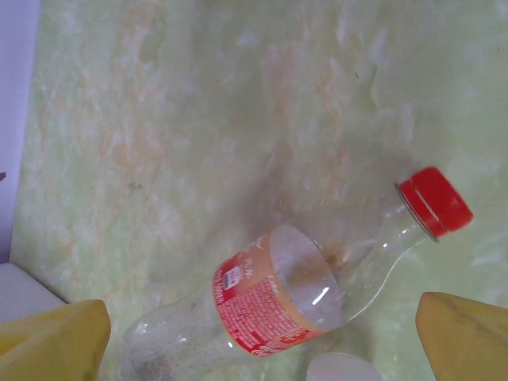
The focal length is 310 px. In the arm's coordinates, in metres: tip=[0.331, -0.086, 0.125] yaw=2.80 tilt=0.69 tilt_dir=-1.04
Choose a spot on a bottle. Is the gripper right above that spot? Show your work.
Bottle: pixel (305, 287)
Going straight down, the gripper lands at: (358, 247)
Offset right in the picture ≈ -0.015 m
Offset up in the picture ≈ -0.014 m
Picture right, in the arm's axes = (cos(yaw), sin(yaw)) = (cos(2.80), sin(2.80)) = (-0.942, 0.335)
Picture up, in the arm's axes = (-sin(yaw), cos(yaw)) = (-0.335, -0.942)
Move = offset right × picture right + offset up × picture up = -0.015 × (-0.942, 0.335) + (-0.014) × (-0.335, -0.942) = (0.019, 0.008) m
Goal = tip + move = (0.331, -0.086) + (0.019, 0.008) = (0.350, -0.078) m
Length of the move = √(0.019² + 0.008²) = 0.021 m
Lined up (within 0.02 m)? 0.021 ≥ 0.02, so no
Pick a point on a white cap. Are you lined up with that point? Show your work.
White cap: pixel (329, 367)
Going straight down, the gripper lands at: (358, 247)
Offset right in the picture ≈ -0.013 m
Offset up in the picture ≈ -0.066 m
Picture right, in the arm's axes = (cos(yaw), sin(yaw)) = (cos(2.80), sin(2.80)) = (-0.942, 0.335)
Picture up, in the arm's axes = (-sin(yaw), cos(yaw)) = (-0.335, -0.942)
Move = offset right × picture right + offset up × picture up = -0.013 × (-0.942, 0.335) + (-0.066) × (-0.335, -0.942) = (0.034, 0.058) m
Goal = tip + move = (0.331, -0.086) + (0.034, 0.058) = (0.365, -0.028) m
Length of the move = √(0.034² + 0.058²) = 0.067 m
Lined up (within 0.02 m)? 0.067 ≥ 0.02, so no
